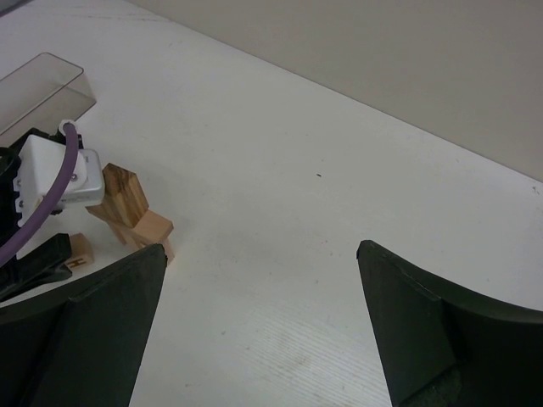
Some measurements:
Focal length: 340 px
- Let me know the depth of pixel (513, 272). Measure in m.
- 0.456 metres
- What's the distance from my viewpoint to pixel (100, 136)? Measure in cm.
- 50.3 centimetres
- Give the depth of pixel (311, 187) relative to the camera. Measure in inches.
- 19.5 inches
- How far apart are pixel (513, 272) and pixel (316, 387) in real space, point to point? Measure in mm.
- 318 millimetres
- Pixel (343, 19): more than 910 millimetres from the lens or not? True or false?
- false
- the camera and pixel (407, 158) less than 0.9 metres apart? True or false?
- true
